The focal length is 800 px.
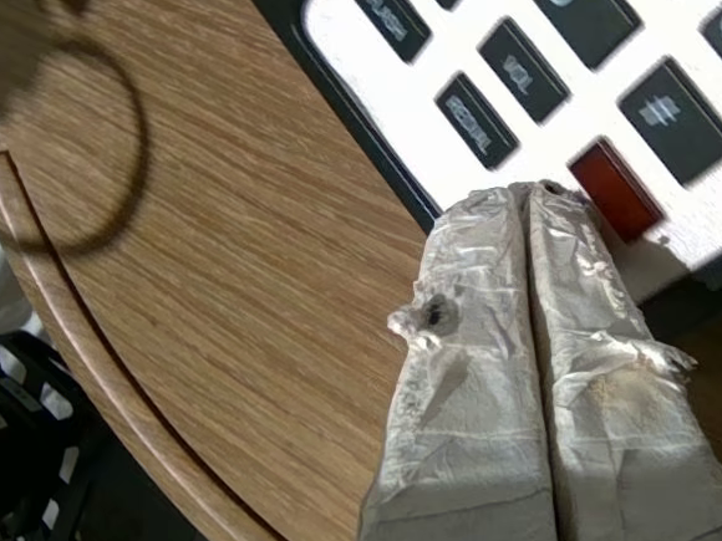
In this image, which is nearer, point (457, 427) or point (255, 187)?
point (457, 427)

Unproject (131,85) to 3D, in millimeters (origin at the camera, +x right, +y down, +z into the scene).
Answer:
(-63, -51, 226)

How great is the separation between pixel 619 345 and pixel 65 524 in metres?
0.549

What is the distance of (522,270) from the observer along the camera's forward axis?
0.104 metres

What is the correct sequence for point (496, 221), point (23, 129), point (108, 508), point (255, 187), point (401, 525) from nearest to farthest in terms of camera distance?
point (401, 525)
point (496, 221)
point (255, 187)
point (23, 129)
point (108, 508)

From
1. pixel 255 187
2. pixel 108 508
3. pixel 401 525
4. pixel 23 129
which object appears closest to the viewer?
pixel 401 525

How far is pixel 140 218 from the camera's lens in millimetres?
242

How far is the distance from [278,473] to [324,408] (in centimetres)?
3.4

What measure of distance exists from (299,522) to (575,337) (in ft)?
0.544

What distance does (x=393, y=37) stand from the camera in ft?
0.427

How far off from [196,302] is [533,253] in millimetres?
149

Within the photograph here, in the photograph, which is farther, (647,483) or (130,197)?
(130,197)

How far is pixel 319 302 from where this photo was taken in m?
0.205

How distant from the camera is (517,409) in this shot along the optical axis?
8.5cm

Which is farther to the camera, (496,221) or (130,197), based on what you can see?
(130,197)

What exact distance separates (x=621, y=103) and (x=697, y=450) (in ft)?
0.165

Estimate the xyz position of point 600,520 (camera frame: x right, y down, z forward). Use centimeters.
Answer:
(2.3, 2.4, 7.5)

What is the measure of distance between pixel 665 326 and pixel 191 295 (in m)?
0.154

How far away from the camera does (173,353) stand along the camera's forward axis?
25.3 cm

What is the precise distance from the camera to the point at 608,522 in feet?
0.246

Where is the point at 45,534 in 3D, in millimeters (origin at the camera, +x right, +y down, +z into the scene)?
(-216, 182, 574)

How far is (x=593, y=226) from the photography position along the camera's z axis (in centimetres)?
11.4

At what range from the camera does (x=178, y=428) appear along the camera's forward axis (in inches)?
10.34
